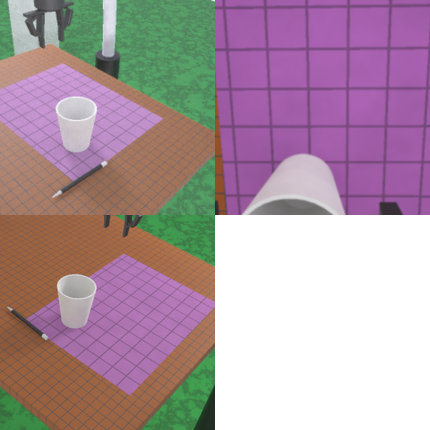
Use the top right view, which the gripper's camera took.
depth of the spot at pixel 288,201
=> It's about 33.5 cm away.
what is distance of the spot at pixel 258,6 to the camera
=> That's 29.1 cm.
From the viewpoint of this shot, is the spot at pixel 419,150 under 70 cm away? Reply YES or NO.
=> YES
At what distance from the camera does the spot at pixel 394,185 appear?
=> 33.2 cm or so.
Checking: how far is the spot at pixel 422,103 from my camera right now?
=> About 31.0 cm from the camera.
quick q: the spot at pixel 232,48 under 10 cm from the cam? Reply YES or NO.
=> NO
